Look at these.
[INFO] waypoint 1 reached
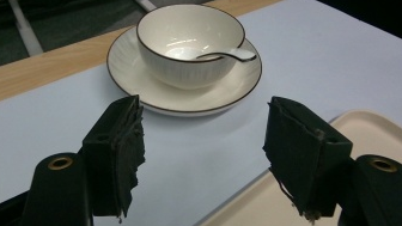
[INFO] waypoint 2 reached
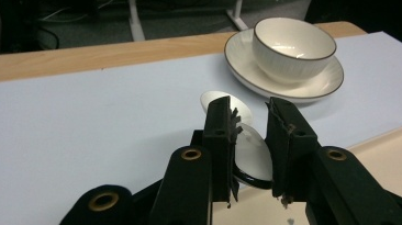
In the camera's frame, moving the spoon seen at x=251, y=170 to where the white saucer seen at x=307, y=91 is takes 104 mm to the right, 50 mm up and 249 mm forward.
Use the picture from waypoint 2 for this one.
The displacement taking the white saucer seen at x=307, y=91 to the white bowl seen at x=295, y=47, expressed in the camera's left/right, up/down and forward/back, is 8 mm to the left, 71 mm up and 32 mm forward.
